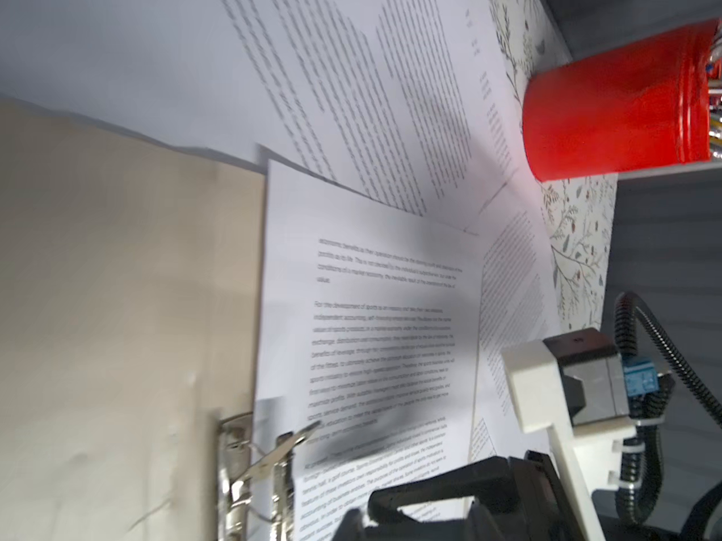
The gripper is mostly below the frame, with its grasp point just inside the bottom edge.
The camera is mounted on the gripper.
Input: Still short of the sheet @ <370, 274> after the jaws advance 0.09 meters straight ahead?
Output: Yes.
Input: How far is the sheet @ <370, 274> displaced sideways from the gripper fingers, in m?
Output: Left by 0.025 meters.
